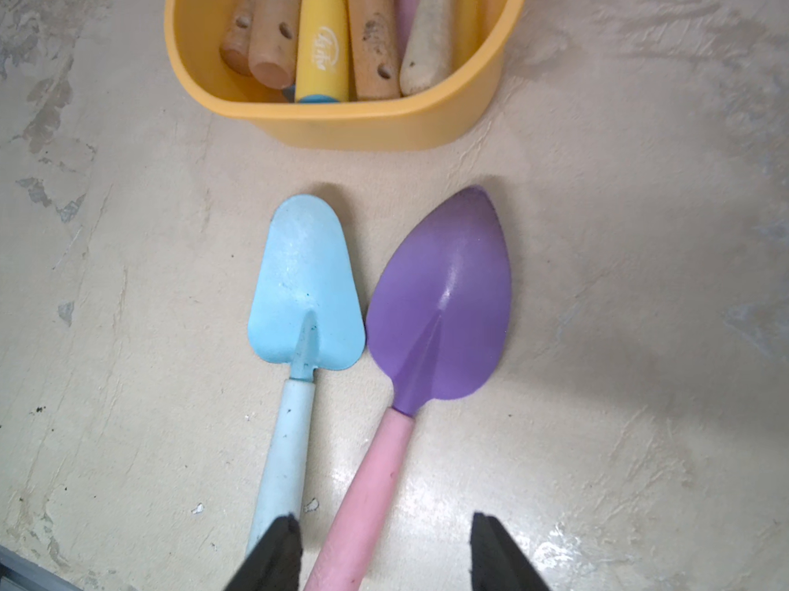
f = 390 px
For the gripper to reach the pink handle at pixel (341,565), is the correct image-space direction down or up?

Down

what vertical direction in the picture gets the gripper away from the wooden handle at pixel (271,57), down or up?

Down

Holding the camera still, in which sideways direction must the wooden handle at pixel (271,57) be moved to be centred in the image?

Right

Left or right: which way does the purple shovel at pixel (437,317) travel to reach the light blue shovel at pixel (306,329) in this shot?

Left

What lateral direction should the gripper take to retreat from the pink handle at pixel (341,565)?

Right

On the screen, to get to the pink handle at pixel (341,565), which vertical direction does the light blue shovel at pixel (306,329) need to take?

Down

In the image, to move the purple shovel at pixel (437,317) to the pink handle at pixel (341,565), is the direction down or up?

Down

